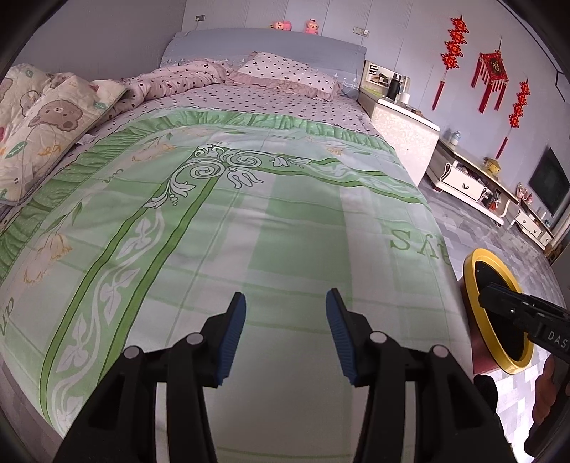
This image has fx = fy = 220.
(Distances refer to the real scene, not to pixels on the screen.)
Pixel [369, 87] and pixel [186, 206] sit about 79.9 inches from each other.
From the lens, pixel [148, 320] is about 7.1 inches away.
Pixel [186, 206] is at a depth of 12.2 inches.
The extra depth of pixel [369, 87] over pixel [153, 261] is 50.1 inches.
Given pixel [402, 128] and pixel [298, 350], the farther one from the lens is pixel [402, 128].
